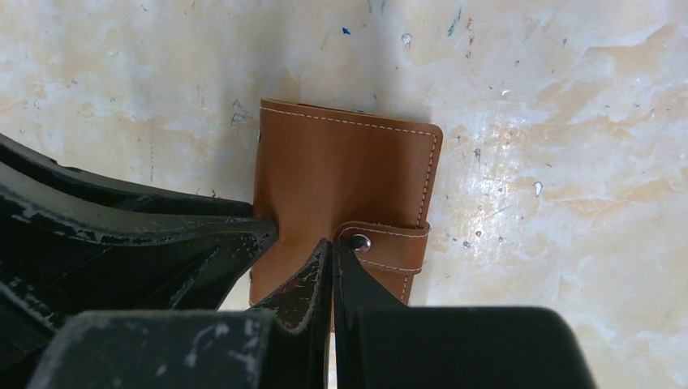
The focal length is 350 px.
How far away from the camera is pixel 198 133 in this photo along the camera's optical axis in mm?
172

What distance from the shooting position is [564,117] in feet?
0.468

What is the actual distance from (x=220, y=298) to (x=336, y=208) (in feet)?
0.203

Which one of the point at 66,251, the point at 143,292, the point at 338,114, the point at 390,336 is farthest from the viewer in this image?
the point at 338,114

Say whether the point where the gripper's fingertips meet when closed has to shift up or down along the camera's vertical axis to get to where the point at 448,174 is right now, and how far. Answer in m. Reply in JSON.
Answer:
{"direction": "up", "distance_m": 0.030}

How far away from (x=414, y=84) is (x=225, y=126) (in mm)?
91

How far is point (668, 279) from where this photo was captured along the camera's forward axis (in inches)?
6.01

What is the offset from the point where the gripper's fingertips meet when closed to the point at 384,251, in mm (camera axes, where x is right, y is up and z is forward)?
(22, -4, 7)

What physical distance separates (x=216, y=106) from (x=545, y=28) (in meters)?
0.145

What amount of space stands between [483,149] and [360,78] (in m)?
0.062

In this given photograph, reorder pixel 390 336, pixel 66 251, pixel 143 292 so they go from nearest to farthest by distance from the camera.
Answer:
pixel 390 336
pixel 66 251
pixel 143 292

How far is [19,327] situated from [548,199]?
179 millimetres

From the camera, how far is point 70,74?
176 millimetres

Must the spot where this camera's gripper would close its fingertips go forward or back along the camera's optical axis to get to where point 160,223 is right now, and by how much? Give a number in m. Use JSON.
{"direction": "back", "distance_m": 0.040}

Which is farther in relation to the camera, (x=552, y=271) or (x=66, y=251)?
(x=552, y=271)

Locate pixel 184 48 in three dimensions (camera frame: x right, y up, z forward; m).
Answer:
(-0.075, 0.069, 0.162)

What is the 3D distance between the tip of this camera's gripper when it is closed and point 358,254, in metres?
0.014

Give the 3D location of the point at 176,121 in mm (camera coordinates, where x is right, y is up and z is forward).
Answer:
(-83, 37, 173)

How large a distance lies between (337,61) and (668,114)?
0.134m

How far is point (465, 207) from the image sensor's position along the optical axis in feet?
0.524

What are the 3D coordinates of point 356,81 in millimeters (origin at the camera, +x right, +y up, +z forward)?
(5, 50, 153)

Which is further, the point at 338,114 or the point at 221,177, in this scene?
the point at 221,177

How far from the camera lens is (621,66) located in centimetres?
13.5

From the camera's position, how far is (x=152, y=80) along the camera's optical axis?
6.66 inches

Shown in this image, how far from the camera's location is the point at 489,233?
161 millimetres

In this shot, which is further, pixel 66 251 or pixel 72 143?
pixel 72 143

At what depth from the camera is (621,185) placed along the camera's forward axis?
5.74 inches
